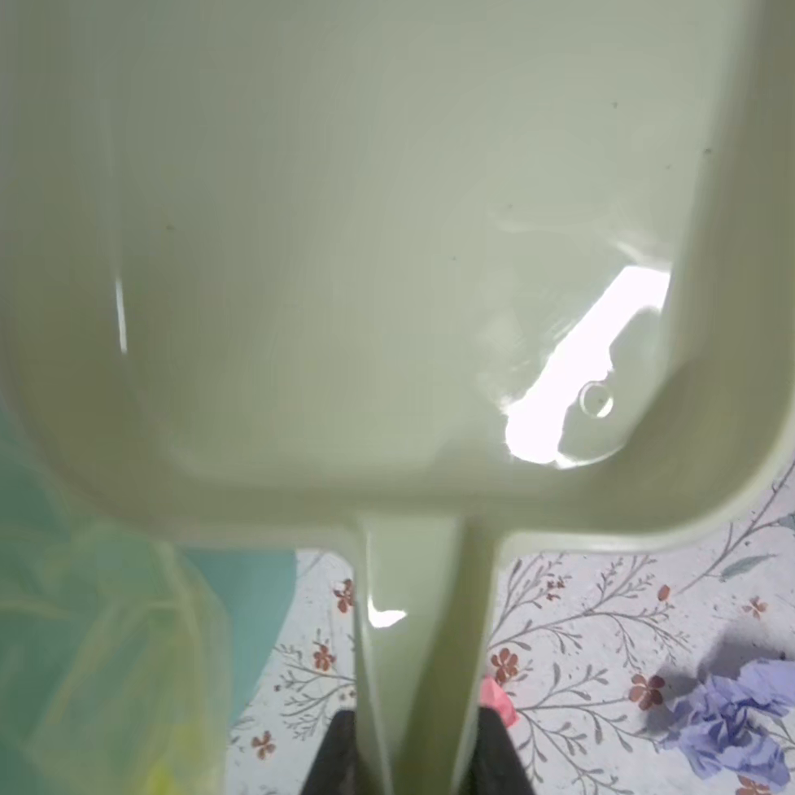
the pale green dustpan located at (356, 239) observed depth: 9.6 centimeters
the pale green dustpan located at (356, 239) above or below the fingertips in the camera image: above
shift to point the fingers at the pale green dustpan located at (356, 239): 0.9 centimeters left; 7.2 centimeters up
